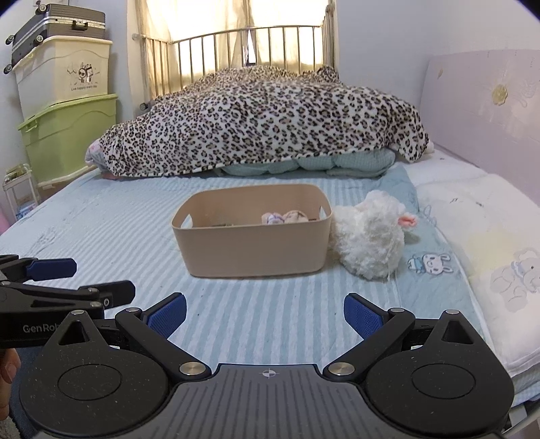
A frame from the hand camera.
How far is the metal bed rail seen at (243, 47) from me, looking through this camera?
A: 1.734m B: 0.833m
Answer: A: 1.734m
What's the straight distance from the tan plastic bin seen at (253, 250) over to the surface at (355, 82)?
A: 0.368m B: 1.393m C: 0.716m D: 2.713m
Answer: B: 1.393m
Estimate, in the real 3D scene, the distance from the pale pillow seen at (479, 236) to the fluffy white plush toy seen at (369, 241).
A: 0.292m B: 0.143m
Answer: A: 0.292m
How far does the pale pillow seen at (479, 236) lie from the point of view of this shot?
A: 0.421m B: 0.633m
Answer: A: 0.421m
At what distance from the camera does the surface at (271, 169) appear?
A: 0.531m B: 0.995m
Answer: B: 0.995m
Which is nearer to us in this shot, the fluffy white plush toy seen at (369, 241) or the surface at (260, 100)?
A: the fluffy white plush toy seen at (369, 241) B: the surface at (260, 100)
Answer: A: the fluffy white plush toy seen at (369, 241)
